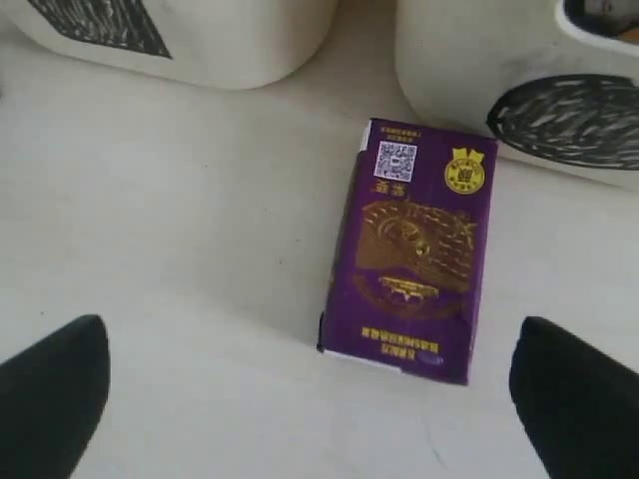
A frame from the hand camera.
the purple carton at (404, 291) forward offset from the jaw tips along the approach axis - 4.6 cm
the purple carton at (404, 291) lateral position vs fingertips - 3.1 cm right
